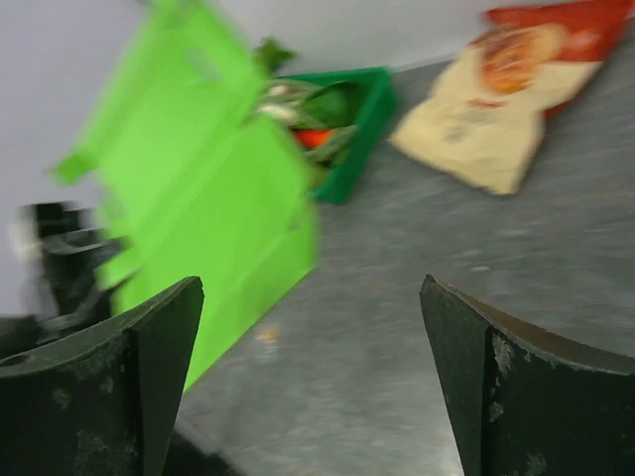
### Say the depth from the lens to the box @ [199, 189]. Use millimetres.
221 mm

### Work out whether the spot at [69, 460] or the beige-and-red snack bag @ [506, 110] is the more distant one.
The beige-and-red snack bag @ [506, 110]

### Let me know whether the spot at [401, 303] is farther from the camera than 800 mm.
No

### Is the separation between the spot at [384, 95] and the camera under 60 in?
Yes

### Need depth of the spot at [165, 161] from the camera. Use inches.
9.7 in

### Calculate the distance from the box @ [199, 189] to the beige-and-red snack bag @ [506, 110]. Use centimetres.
41.0 cm

